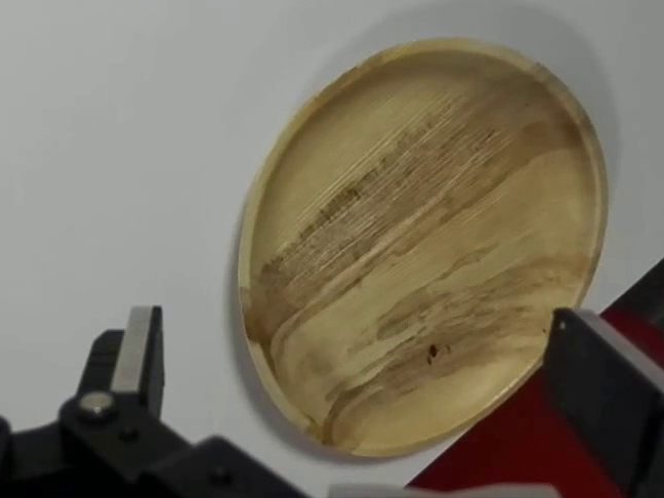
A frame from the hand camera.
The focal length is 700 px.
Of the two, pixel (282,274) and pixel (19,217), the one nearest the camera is pixel (19,217).
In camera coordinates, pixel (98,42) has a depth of 33.1 cm.
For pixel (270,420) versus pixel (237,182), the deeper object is pixel (270,420).
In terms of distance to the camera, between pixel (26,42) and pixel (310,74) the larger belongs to pixel (310,74).
